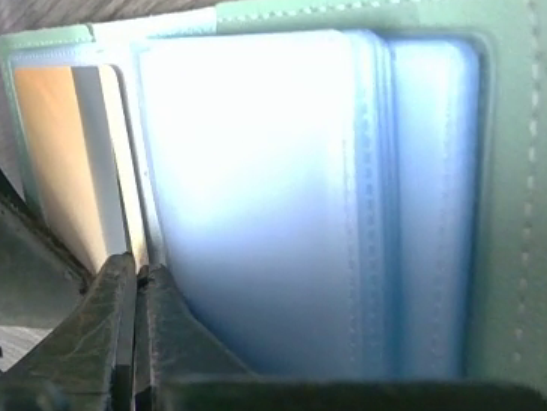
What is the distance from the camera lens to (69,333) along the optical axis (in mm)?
95

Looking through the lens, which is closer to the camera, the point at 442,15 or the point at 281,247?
the point at 442,15

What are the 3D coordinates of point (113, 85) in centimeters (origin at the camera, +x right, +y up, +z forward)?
(-3.4, 2.6, 13.5)

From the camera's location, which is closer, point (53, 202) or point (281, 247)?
point (281, 247)

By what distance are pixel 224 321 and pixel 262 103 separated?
0.04 meters

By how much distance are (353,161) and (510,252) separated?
21 mm

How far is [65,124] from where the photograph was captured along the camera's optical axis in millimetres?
157

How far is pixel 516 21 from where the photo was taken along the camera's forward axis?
73mm

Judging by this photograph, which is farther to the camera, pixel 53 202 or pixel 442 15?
pixel 53 202

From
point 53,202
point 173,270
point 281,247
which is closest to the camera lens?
point 281,247

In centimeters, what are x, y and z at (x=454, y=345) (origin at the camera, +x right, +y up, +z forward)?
(2.2, -1.8, 8.7)

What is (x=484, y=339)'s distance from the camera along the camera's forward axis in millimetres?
85

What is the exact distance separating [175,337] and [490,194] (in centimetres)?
4.7

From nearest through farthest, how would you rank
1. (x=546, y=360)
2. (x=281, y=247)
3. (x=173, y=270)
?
(x=546, y=360) → (x=281, y=247) → (x=173, y=270)

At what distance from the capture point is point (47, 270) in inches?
6.56

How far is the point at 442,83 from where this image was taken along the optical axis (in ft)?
0.26

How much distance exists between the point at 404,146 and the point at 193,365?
39 millimetres

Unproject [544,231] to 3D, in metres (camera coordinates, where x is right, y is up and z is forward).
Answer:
(0.029, -0.003, 0.076)

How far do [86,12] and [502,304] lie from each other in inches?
4.60

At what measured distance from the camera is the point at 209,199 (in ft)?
0.38

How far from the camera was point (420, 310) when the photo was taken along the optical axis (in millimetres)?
89

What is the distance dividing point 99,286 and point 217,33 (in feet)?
0.17

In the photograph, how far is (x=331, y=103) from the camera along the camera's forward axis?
0.09 metres
